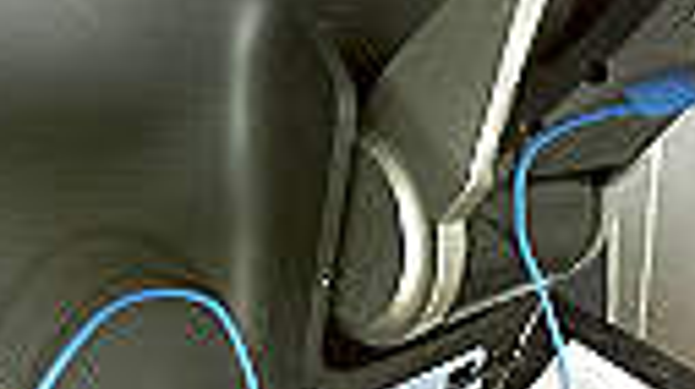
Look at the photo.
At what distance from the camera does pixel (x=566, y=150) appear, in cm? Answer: Approx. 21.6 cm
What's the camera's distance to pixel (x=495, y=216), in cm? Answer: Approx. 23.5 cm
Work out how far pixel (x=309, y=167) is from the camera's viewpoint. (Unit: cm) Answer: Approx. 24.3 cm
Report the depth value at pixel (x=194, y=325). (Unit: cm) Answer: Approx. 25.6 cm
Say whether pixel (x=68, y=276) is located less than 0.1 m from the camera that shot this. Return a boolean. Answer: False
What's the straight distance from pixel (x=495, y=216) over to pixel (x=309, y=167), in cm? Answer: Approx. 9.4 cm
